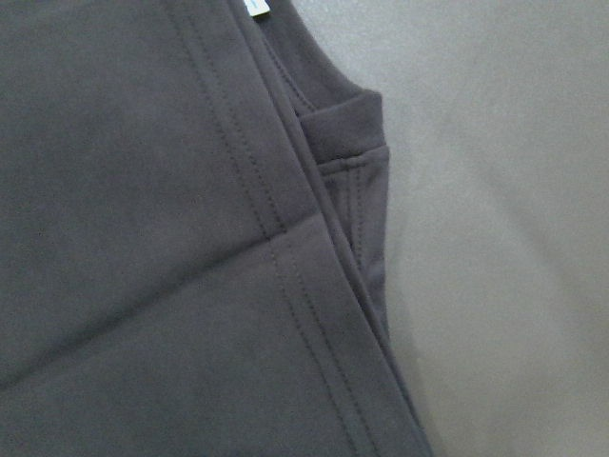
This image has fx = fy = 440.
**For this image, is pixel <521, 414> less than 80 millimeters away from the camera?
A. Yes
B. No**
B.

**Estimate the distance from the camera to pixel <202, 181>.
A. 684 millimeters
B. 322 millimeters
C. 151 millimeters**
C.

**how far pixel <1, 196> from pixel <202, 181>
A. 138 millimeters
B. 71 millimeters**
B.

**At what distance from the camera does pixel <329, 424> appear?
A. 53 millimeters
B. 140 millimeters
C. 86 millimeters
D. 33 millimeters**
B.

**I need to know if pixel <1, 196> is closer than 320 millimeters to the camera.
A. No
B. Yes**
B.

**I'd like the distance from the camera to pixel <38, 92>.
A. 298 millimeters
B. 157 millimeters**
B.

**Depth reading at pixel <563, 240>?
A. 443 millimeters
B. 147 millimeters
C. 768 millimeters
D. 256 millimeters**
B.

**How far does pixel <220, 354> lie from the point of view of this shot?
A. 144 millimeters
B. 276 millimeters**
A.

